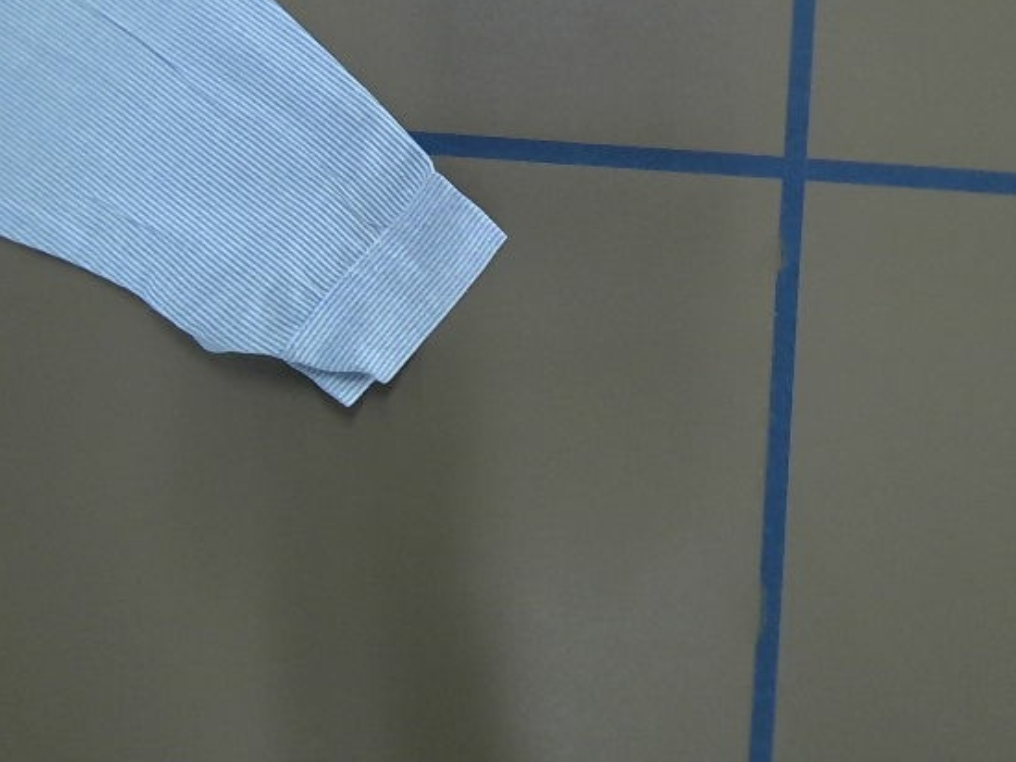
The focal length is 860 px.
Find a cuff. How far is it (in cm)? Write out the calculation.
Position in the image: (430, 254)
Edge pixels: (318, 384), (472, 204)
Apparent size = √((472 - 318)² + (384 - 204)²) = 237 px
True size ≈ 10.3 cm
Distance from the camera = focal length · true size / apparent size = 860 · 10.3 / 237 = 37.4 cm
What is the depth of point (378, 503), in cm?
37.2
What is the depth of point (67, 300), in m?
0.378
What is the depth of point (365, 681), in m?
0.367
